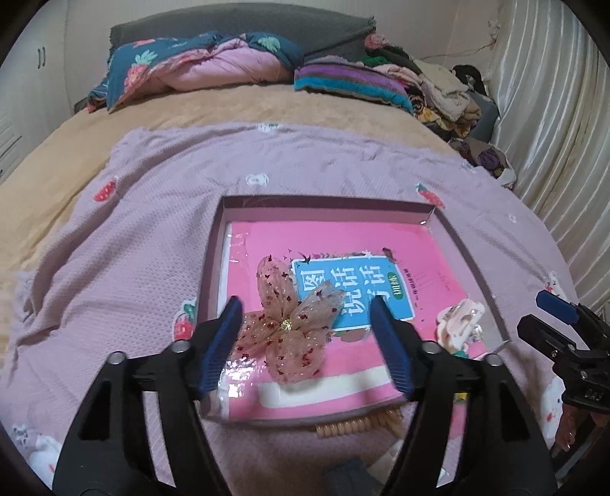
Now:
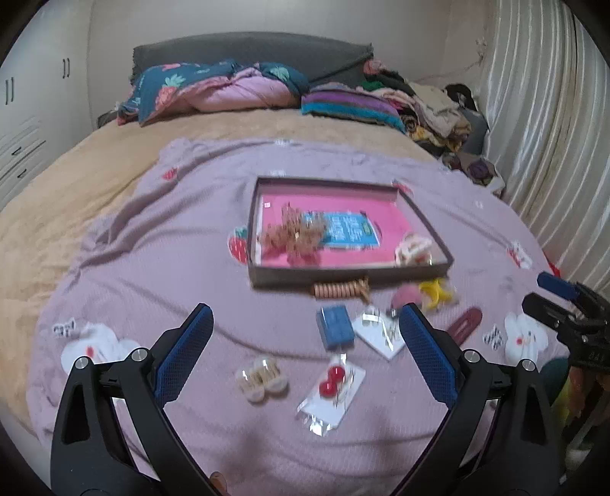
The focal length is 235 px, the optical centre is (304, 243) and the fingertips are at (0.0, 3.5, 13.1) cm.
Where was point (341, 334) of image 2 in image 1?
out of view
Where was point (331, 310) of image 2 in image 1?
[344, 471]
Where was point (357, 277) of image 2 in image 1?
[384, 408]
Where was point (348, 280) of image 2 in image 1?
[370, 414]
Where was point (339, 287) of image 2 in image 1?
[355, 422]
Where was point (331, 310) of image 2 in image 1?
[343, 471]
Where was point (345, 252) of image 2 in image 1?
[365, 338]
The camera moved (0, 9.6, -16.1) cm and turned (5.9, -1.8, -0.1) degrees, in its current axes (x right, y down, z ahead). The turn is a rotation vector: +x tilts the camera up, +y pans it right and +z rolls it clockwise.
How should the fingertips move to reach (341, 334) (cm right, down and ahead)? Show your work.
Same point in image 1: out of view, so can't triangulate
Estimated depth ≈ 22.6 cm
Right of the camera ≈ 3.8 cm
Down from the camera ≈ 9.3 cm
Offset = (right, down, depth) - fingertips = (3.8, 9.3, 22.6) - (0.0, 3.5, 13.1) = (3.8, 5.8, 9.5) cm
Would closing now pinch that exact spot? no
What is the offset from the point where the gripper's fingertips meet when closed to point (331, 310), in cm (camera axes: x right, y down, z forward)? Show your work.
Same point in image 1: (344, 471)
Lens distortion: too large to triangulate
Estimated depth ≈ 24.4 cm
Right of the camera ≈ 3.0 cm
Down from the camera ≈ 7.2 cm
Offset = (right, down, depth) - fingertips = (3.0, 7.2, 24.4) - (0.0, 3.5, 13.1) = (3.0, 3.7, 11.3) cm
Would closing now pinch that exact spot? no
